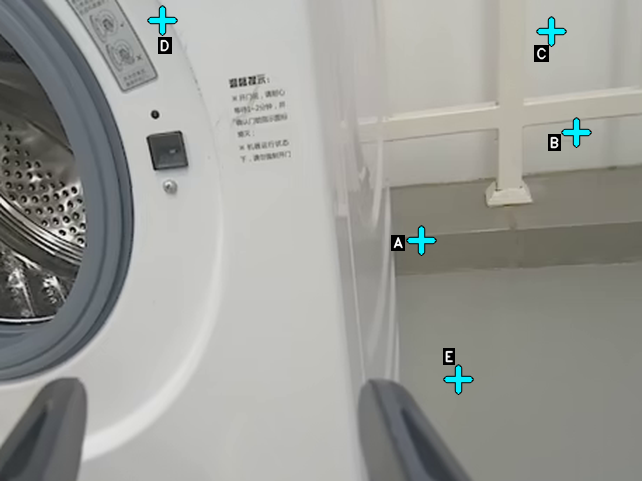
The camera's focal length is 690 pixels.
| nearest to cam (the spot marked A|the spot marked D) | spot marked D |
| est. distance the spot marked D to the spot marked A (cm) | 81.8 |
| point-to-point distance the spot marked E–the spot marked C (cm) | 55.2 |
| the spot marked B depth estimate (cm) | 123.6 |
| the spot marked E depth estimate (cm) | 92.2 |
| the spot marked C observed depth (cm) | 111.7 |
